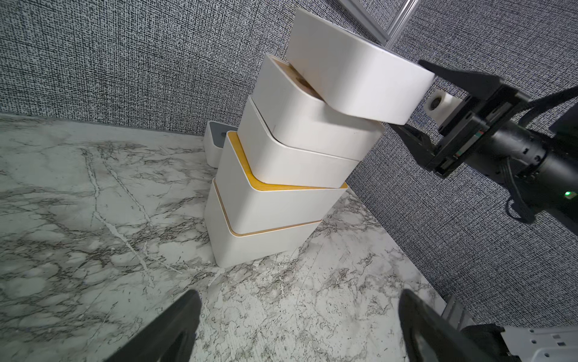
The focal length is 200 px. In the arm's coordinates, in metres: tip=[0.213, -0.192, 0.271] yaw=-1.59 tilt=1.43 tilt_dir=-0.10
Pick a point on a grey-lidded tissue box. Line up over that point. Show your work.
Grey-lidded tissue box: at (353, 71)
Spot straight below the gripper: below the picture
Gap right in the picture ~ 0.014 m
Gap up in the picture ~ 0.151 m
Picture right, in the arm's axes = (cos(yaw), sin(yaw)) = (cos(-1.59), sin(-1.59)) = (-0.019, -1.000)
Picture up, in the arm's axes = (-sin(yaw), cos(yaw)) = (1.000, -0.019)
Move = gap right * picture right + gap up * picture up = 0.014 * (-0.019, -1.000) + 0.151 * (1.000, -0.019) = (0.151, -0.017) m
Target = tip + move = (0.213, -0.192) + (0.151, -0.017) = (0.364, -0.209) m
Length of the move = sqrt(0.151**2 + (-0.017)**2) = 0.152 m
Lined up before moving (within 0.02 m)? 0.152 >= 0.02, so no
